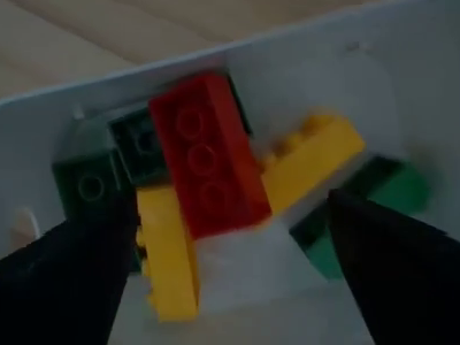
With respect to the gripper tips, the lateral displacement of the red brick seen at [208, 155] is 0.7cm left.
